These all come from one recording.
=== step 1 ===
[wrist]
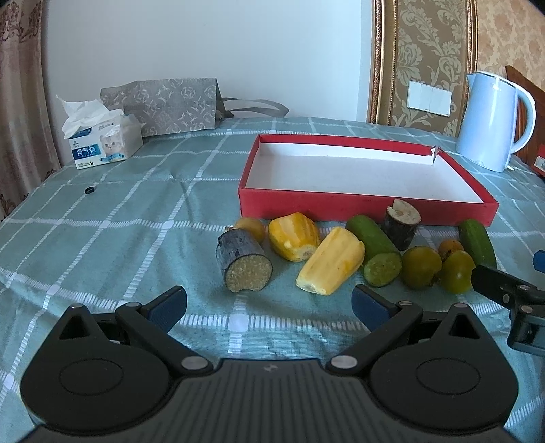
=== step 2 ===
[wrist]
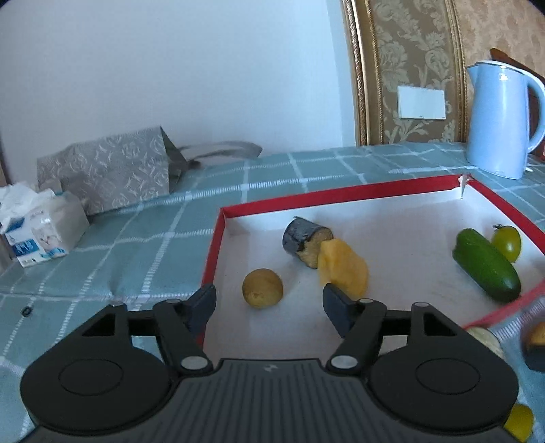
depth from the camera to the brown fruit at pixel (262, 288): 17.1 cm.
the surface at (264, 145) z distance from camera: 68.8 cm.
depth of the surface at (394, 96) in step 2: 54.9 cm.
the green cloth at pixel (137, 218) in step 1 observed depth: 25.8 cm.
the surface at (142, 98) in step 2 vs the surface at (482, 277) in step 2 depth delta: 43.4 cm.
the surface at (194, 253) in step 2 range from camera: 26.1 cm.
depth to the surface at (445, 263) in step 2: 19.0 cm.
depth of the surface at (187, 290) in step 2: 21.2 cm.
